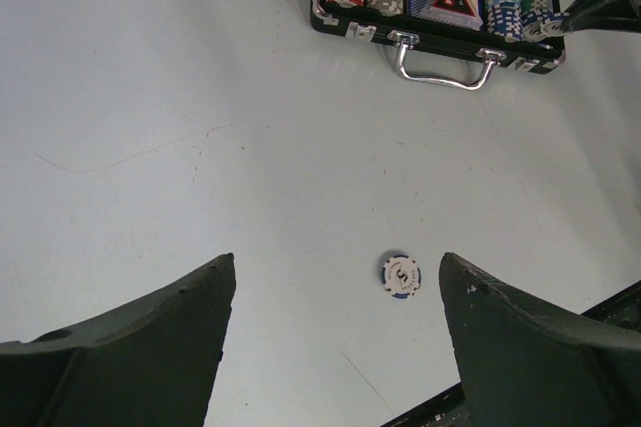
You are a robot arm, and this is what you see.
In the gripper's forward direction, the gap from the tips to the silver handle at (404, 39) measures 311 millimetres.
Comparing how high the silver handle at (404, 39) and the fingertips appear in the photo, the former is higher.
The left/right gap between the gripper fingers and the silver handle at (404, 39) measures 69 millimetres right.
